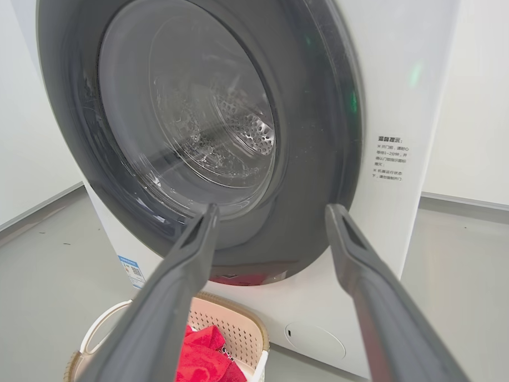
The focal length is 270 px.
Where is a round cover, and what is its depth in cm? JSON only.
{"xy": [314, 341], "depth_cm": 45.9}
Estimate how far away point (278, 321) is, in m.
0.468
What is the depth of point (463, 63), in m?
0.669
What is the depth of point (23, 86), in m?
0.888
